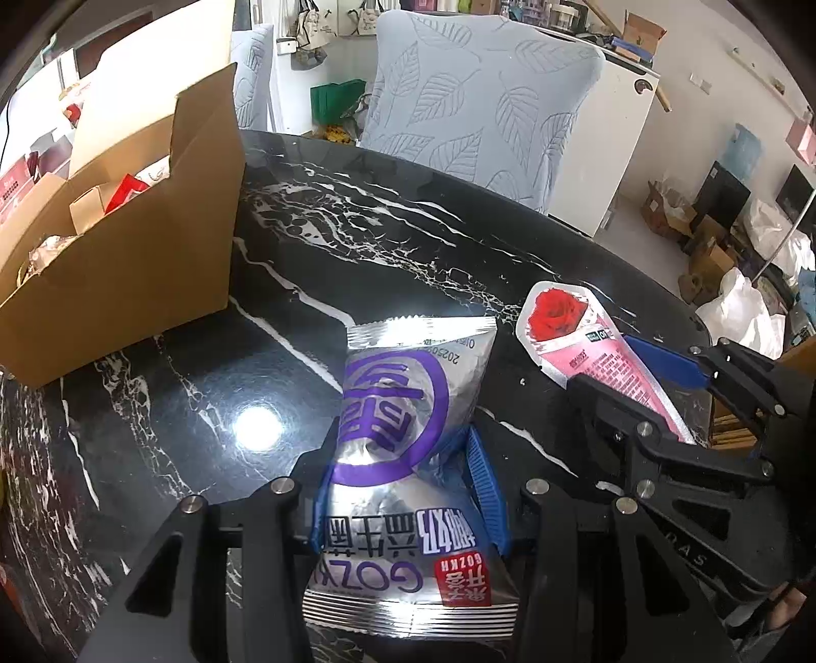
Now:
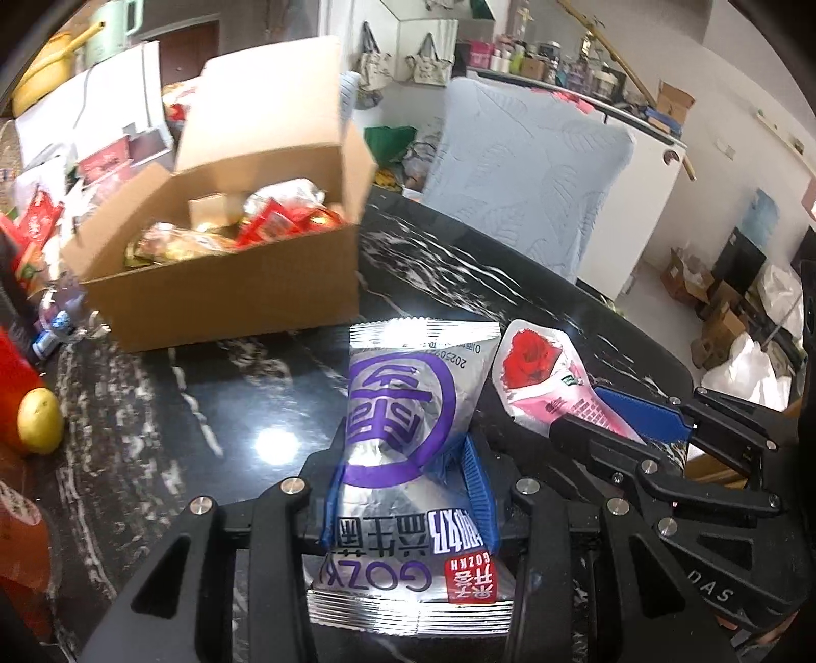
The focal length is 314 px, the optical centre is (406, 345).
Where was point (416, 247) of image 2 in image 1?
[322, 191]
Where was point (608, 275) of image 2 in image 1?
[584, 210]
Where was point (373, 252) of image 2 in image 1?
[265, 209]
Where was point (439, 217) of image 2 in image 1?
[360, 153]
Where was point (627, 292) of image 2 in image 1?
[605, 227]
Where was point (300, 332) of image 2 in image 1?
[163, 336]
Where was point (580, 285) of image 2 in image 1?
[555, 223]
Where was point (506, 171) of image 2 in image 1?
[453, 100]
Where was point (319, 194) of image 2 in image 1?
hidden
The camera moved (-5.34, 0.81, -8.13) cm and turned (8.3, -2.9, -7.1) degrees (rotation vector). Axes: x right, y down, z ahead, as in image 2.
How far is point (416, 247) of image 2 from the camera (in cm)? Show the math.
Match in image 1: (322, 191)
Lens distortion: too large to triangulate
Estimated depth: about 32.7 cm
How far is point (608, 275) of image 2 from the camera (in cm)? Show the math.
Match in image 1: (584, 210)
Lens distortion: too large to triangulate
Estimated depth: about 134.9 cm
